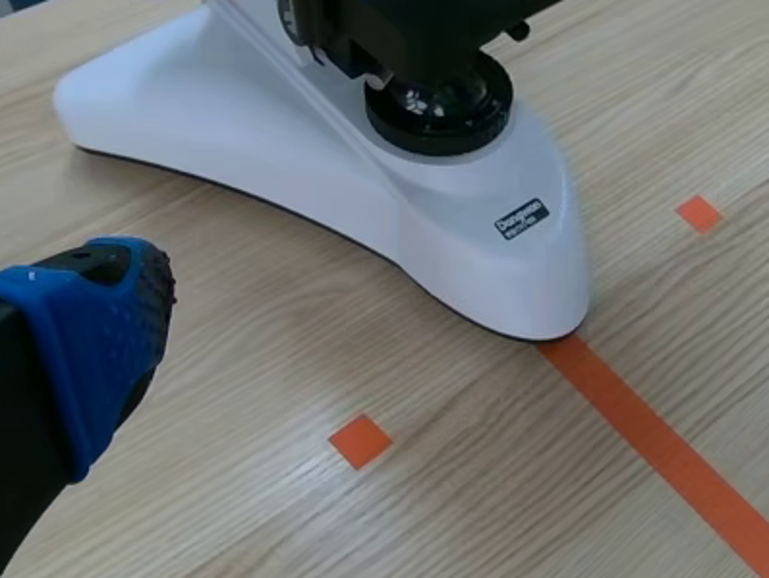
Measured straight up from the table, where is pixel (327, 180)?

5 centimeters

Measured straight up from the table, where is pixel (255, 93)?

6 centimeters

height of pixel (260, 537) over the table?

0 centimeters

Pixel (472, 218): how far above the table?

6 centimeters

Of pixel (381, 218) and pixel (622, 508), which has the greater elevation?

pixel (381, 218)

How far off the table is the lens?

30 centimeters

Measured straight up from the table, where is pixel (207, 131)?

5 centimeters

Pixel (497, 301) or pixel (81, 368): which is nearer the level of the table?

pixel (497, 301)

